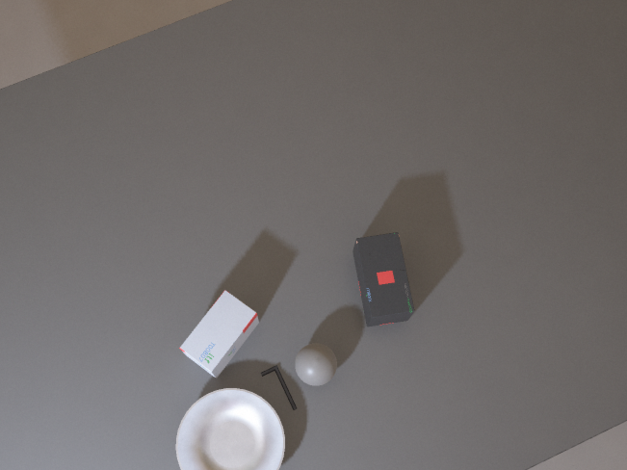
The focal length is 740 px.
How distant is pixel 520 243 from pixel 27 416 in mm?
862

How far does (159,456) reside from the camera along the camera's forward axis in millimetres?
1146

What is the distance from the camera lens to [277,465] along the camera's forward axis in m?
1.109

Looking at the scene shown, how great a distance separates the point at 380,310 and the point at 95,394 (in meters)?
0.476

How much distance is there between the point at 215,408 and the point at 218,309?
0.523 ft

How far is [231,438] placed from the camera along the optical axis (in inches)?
45.42

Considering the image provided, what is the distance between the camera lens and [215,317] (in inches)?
44.79

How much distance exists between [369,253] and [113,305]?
43.3 centimetres

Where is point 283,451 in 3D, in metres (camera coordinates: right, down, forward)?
(-0.045, 0.328, 1.114)

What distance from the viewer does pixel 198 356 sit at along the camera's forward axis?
3.668 feet

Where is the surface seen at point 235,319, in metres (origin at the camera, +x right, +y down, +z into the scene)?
(-0.121, 0.130, 1.138)

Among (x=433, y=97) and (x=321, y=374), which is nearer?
(x=321, y=374)

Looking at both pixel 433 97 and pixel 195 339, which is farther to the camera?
pixel 433 97

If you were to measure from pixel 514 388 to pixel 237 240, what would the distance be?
1.697 feet

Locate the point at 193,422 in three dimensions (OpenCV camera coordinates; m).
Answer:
(-0.188, 0.292, 1.141)

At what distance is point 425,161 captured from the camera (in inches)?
51.75

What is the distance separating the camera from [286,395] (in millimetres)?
1177

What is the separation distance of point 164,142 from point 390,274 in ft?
1.551

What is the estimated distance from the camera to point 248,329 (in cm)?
116.6

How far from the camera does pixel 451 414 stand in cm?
117.9
